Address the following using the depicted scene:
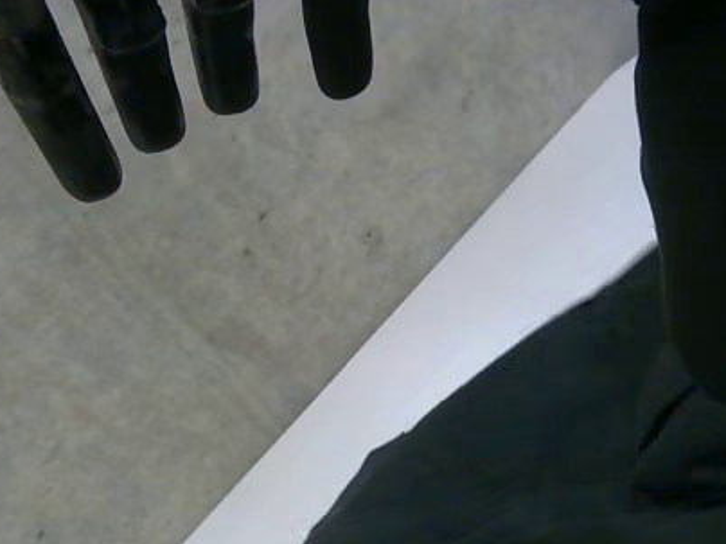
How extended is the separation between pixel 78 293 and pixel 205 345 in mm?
123

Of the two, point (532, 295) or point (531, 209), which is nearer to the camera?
point (532, 295)

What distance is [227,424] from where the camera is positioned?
26.08 inches

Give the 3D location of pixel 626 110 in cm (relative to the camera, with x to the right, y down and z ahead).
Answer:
(28.9, -17.7, 79.2)

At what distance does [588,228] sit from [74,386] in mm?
460

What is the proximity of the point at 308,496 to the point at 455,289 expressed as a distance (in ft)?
0.83

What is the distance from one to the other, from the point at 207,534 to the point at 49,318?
23.3 centimetres

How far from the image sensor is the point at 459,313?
63.2 centimetres

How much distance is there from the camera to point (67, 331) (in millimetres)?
607

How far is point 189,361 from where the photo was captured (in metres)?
0.65

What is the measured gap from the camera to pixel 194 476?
25.35 inches

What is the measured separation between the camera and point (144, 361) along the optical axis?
0.63 meters

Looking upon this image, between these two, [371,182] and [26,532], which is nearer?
[26,532]

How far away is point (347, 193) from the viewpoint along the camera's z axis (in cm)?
74.5

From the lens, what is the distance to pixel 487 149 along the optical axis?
0.83 m

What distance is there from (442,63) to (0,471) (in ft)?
2.01

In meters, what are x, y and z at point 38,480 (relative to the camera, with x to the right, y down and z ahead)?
(-0.277, 0.178, 0.584)

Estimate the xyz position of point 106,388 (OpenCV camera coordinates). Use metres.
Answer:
(-0.228, 0.104, 0.617)

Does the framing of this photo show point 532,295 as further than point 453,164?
No

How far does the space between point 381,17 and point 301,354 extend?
1.236 feet

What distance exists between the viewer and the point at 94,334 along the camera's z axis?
2.023 ft
